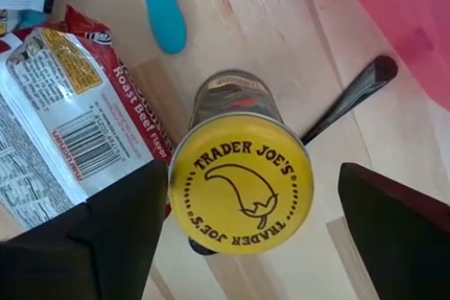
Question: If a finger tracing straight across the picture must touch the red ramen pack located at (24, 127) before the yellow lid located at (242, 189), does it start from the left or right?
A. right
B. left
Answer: B.

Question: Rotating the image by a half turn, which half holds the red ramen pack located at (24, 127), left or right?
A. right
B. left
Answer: A.

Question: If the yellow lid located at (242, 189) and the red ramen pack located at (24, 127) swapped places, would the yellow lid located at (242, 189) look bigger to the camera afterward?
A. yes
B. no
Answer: B.

